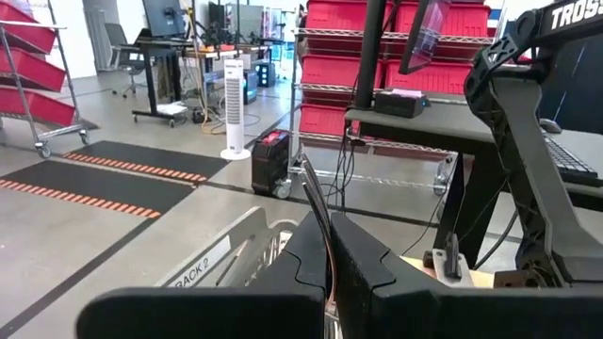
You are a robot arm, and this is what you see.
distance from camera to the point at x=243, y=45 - 4501mm
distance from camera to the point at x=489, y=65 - 383mm
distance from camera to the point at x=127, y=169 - 2599mm
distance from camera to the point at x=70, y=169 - 2513mm
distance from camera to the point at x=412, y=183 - 2336mm
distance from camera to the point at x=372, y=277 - 63mm
